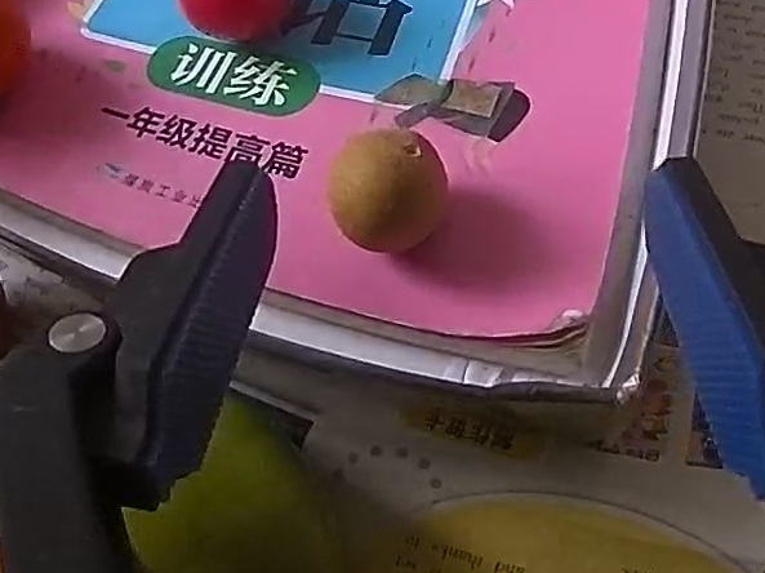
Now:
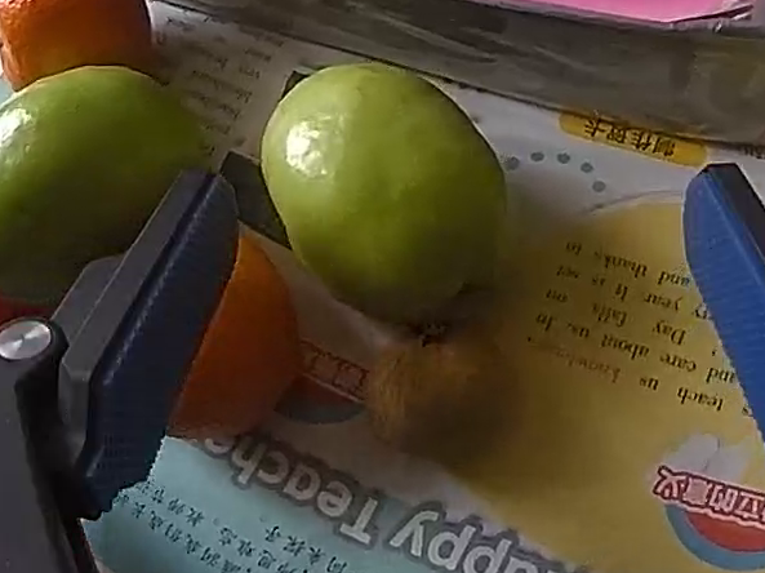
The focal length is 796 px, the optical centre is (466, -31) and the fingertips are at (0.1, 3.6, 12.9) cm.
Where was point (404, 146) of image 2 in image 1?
[226, 498]
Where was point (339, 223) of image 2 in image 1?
[174, 559]
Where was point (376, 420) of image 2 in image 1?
out of view
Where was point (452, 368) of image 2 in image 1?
out of view
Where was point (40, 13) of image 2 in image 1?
out of view
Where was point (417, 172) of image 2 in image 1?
[238, 522]
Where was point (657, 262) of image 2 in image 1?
[492, 554]
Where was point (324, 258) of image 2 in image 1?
out of view
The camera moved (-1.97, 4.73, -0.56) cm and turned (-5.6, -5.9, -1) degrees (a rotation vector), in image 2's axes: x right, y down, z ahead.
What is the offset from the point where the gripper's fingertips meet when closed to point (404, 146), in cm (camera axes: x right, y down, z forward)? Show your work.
In image 1: (226, 498)
Lens distortion: too large to triangulate
Depth by eye ≈ 12.2 cm
Right of the camera = (x − centre x) × depth / focal length = (404 − 466) × 12.2 / 796 = -1.0 cm
Down from the camera = (y − centre y) × depth / focal length = (146 − (-31)) × 12.2 / 796 = 2.7 cm
Offset = (right, down, depth) − fingertips = (-1.0, 2.7, 12.2) − (0.1, 3.6, 12.9) = (-1.1, -0.9, -0.7) cm
Between the fingers? maybe
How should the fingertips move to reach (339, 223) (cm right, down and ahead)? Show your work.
In image 1: (174, 559)
Lens distortion: too large to triangulate
Depth by eye ≈ 11.9 cm
Right of the camera ≈ -2.0 cm
Down from the camera ≈ 4.0 cm
Offset = (right, down, depth) − fingertips = (-2.0, 4.0, 11.9) − (0.1, 3.6, 12.9) = (-2.1, 0.4, -1.0) cm
Between the fingers? maybe
